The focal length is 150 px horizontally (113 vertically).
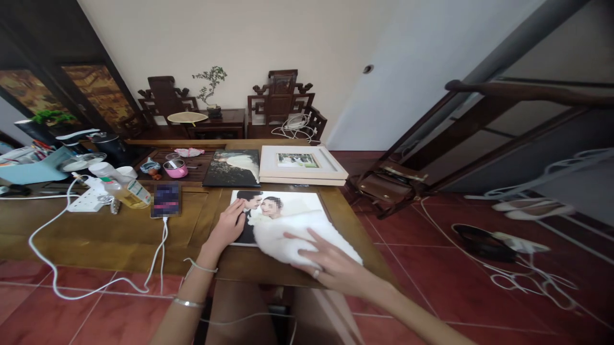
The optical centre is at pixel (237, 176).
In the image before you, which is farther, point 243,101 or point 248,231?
point 243,101

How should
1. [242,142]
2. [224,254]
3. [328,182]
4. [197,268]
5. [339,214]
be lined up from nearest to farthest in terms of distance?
[197,268], [224,254], [339,214], [328,182], [242,142]

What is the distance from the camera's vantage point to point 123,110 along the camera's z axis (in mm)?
1393

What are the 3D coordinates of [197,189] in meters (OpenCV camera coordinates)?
(-0.137, 0.062, 0.532)

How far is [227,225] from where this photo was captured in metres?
0.350

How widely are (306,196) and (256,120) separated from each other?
4.526 ft

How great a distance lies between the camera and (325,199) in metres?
0.464

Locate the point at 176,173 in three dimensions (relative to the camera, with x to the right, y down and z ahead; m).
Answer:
(-0.237, -0.015, 0.603)

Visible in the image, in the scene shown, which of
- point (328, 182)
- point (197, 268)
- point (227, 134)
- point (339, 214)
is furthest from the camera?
point (227, 134)

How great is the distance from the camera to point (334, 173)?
468 mm

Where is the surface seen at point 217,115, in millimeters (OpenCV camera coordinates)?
(-161, -652, 1244)

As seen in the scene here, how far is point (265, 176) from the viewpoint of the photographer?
49.5 cm

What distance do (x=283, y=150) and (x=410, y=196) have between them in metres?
0.937

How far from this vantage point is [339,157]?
2279 mm

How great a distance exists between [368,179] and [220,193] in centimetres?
94.7

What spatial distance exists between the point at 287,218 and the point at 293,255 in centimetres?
10.7

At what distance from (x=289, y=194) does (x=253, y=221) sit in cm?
15.7

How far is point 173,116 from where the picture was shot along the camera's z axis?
119.1 centimetres

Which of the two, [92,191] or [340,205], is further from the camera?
[92,191]

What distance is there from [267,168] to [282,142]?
0.351 m

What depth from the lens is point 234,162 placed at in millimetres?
624

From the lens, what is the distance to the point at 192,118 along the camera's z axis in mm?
1176

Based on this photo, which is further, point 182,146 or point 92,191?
point 182,146
